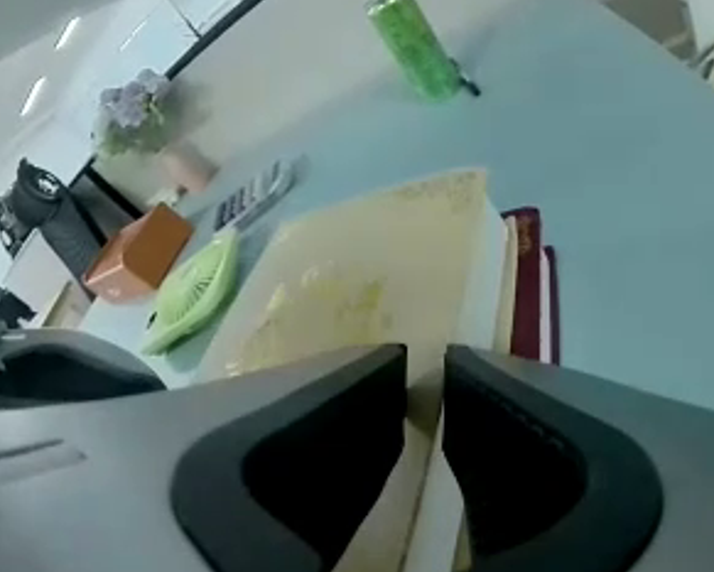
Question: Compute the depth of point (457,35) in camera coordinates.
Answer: 20 inches

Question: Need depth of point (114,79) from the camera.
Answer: 178 inches

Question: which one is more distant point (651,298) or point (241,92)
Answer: Point (241,92)

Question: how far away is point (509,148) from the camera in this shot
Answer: 11 inches

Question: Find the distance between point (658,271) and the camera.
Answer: 6 inches

